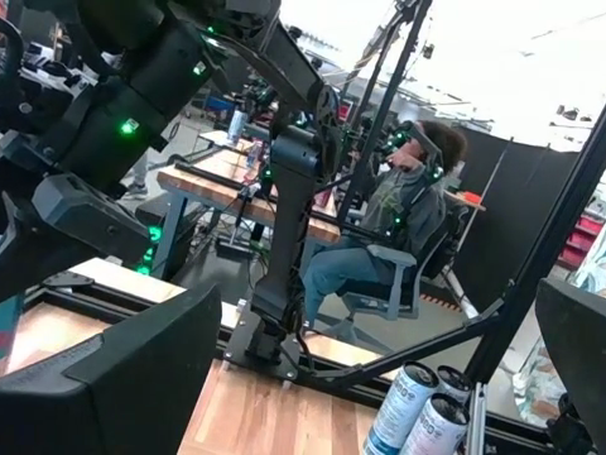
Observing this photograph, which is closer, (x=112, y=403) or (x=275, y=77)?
(x=112, y=403)

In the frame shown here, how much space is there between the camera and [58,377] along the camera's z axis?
2.47 inches

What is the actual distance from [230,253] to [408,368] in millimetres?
2540

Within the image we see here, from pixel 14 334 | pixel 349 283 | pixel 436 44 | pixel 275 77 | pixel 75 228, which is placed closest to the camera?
pixel 75 228

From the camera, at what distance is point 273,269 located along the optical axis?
630mm

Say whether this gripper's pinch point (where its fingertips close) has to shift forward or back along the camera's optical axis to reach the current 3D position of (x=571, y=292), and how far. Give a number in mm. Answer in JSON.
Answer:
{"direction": "back", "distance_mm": 21}

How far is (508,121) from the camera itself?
15.172 feet

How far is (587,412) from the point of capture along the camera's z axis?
0.081m

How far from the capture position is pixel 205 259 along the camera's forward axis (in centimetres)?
292.7

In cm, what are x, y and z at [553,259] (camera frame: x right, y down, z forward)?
(40.0, 5.1, 61.7)

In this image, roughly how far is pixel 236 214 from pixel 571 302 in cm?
173.7

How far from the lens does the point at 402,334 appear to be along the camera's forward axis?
2.904 meters

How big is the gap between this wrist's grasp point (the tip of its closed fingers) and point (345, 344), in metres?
0.794

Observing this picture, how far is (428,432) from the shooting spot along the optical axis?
0.497 m

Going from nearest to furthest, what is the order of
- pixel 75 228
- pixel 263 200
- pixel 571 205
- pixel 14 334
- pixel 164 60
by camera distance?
pixel 75 228
pixel 164 60
pixel 14 334
pixel 571 205
pixel 263 200

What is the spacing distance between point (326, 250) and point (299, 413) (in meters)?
1.339

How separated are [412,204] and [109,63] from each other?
5.503 ft

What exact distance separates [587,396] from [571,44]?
516.0 centimetres

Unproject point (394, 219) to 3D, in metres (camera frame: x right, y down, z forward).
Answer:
(0.427, -0.038, 1.874)

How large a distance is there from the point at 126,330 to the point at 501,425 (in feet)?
2.871

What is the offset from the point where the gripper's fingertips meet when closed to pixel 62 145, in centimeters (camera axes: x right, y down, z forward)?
(-16.6, -7.0, 15.4)

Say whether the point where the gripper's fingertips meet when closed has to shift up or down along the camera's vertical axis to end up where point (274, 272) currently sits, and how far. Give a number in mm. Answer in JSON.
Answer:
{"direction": "down", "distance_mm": 48}

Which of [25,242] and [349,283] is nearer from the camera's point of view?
[25,242]

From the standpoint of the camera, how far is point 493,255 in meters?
3.497

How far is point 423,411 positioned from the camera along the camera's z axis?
0.514m

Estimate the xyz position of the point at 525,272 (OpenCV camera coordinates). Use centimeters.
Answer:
(36.1, 7.3, 63.0)
